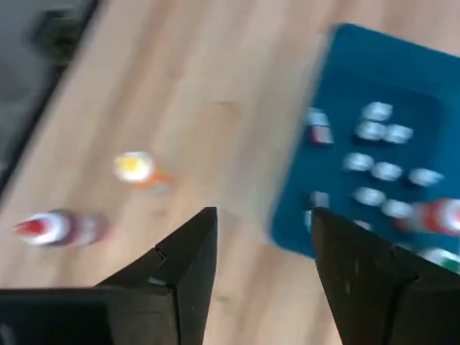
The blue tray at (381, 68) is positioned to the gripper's right.
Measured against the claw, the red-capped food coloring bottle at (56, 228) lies left.
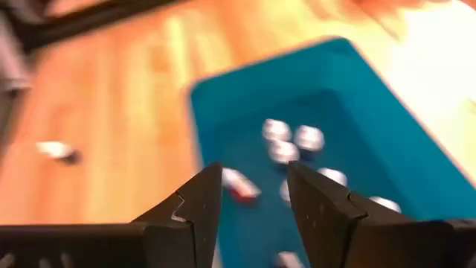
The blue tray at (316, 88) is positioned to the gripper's right.
